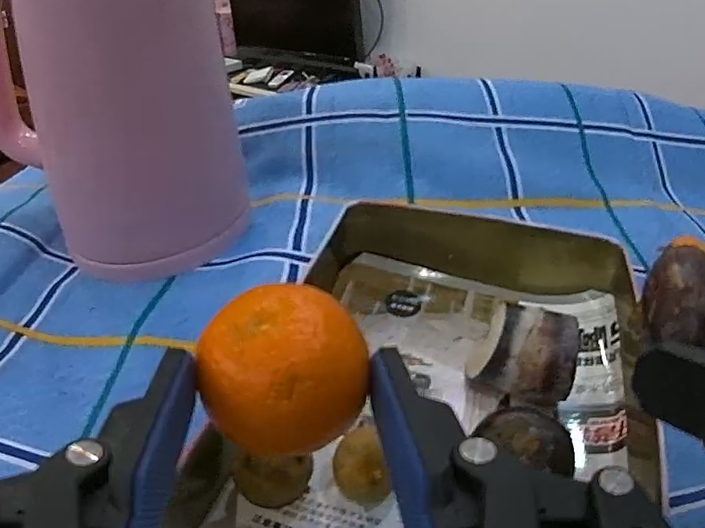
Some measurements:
Suppose a radar at the camera lens pinged once. Would the echo off the orange located at (284, 356) arrive after the echo off the pink jug located at (136, 147)?
Answer:
No
If the photo were cut vertically halfway between the orange located at (284, 356) and the pink jug located at (136, 147), would the pink jug located at (136, 147) be on the left or right piece?
Answer:
Left
True or false: from the camera, it is false that the orange located at (284, 356) is left of the pink jug located at (136, 147)?
Answer:
True
Shooting from very close at one fixed distance, which of the pink jug located at (136, 147) or the orange located at (284, 356) would need fewer photos stitched together to cover all of it?
Answer:
The orange
Suppose the robot's fingers can barely span the pink jug located at (136, 147). Would they span the orange located at (284, 356)?
Answer:
Yes
